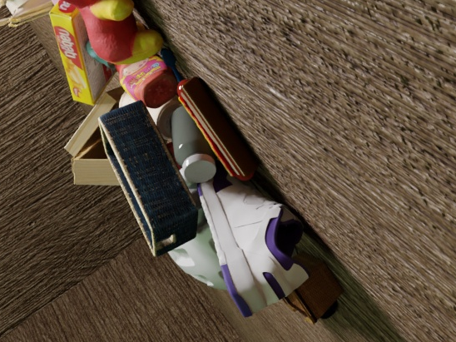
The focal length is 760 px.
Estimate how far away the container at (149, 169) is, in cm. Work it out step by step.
Edge pixels: (114, 109), (178, 247)
True span ≈ 21.8 cm
Apparent span = √((178 − 114)² + (247 − 109)²) = 152 px
Depth = focal length × true span ÷ apparent span = 760 × 21.8 ÷ 152 = 109.0 cm
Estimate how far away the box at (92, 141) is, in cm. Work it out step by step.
Edge pixels: (112, 82), (93, 185)
True span ≈ 18.9 cm
Apparent span = √((112 − 93)² + (185 − 82)²) = 105 px
Depth = focal length × true span ÷ apparent span = 760 × 18.9 ÷ 105 = 136.8 cm
